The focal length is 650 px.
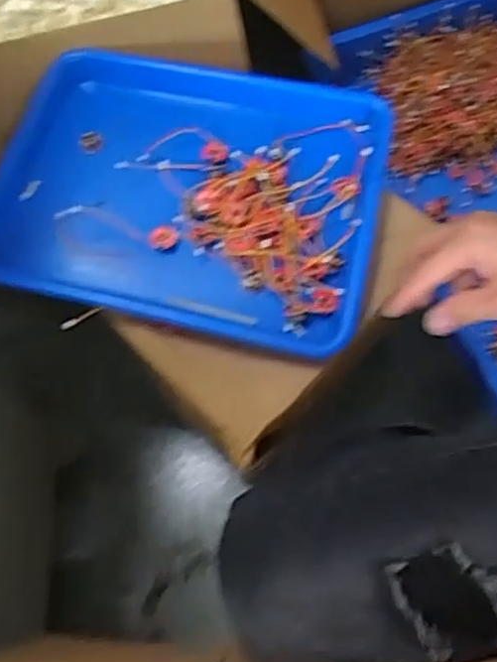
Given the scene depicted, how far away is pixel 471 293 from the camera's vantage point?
0.425 meters

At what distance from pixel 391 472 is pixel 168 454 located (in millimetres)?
446

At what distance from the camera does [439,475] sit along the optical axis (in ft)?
1.433

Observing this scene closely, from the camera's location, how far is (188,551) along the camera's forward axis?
79.7 centimetres

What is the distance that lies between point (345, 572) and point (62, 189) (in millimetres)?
396

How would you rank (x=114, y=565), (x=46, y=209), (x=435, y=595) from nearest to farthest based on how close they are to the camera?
(x=435, y=595)
(x=46, y=209)
(x=114, y=565)

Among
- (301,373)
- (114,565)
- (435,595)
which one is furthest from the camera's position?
(114,565)

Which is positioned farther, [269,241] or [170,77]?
[170,77]

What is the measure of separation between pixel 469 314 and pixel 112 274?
29.1cm

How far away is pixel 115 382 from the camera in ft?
2.746

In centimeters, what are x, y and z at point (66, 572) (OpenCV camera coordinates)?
(-19.3, 25.1, 74.8)

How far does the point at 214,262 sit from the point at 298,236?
0.243ft

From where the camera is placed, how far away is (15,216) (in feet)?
1.880

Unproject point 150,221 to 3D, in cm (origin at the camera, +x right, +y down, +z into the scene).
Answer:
(-8.6, -9.7, 56.9)

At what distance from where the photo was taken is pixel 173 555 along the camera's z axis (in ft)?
2.595

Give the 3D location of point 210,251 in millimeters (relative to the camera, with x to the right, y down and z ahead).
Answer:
(-32, -68, 546)

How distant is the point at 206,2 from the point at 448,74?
18.57 inches

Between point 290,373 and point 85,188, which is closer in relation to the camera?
point 290,373

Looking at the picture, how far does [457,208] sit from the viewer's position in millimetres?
904

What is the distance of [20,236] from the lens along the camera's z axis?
0.564 metres

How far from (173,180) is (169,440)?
0.386m

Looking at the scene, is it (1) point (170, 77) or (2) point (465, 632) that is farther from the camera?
(1) point (170, 77)

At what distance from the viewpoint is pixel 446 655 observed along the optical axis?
406mm
